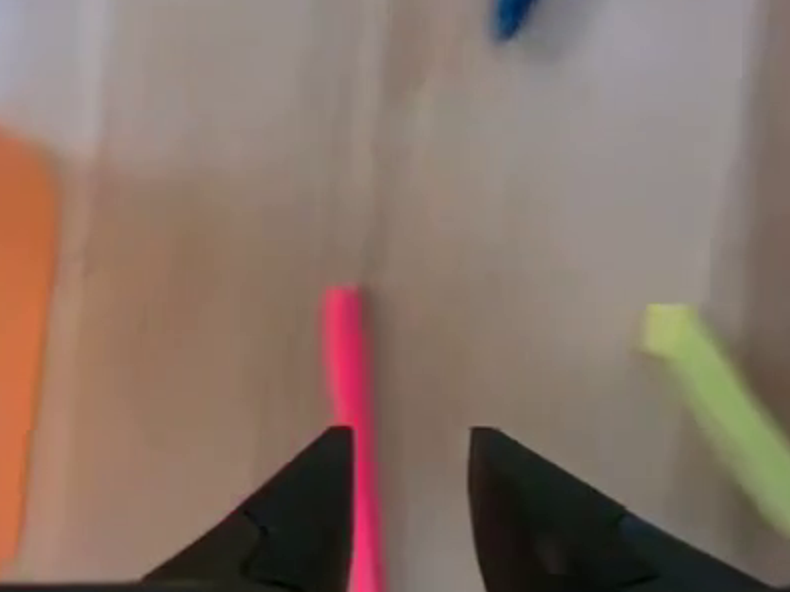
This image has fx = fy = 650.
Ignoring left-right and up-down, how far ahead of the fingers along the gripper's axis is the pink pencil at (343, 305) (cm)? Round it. About 4 cm.
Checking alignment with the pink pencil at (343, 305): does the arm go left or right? Left.
